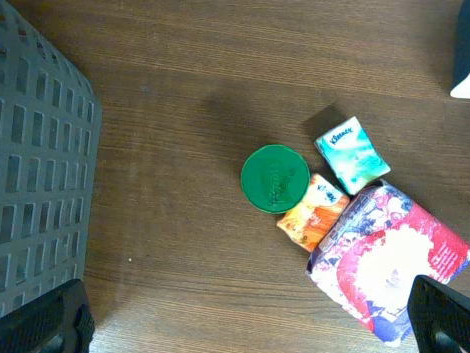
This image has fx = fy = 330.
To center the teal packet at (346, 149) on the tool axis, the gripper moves 105 mm to the right and 55 mm down.
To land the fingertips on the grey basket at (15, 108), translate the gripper 175 mm to the left, 16 mm up and 166 mm forward.
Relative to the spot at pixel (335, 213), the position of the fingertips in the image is lower.
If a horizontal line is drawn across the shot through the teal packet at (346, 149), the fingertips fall below it.
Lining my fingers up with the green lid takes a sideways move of 23 mm to the right.
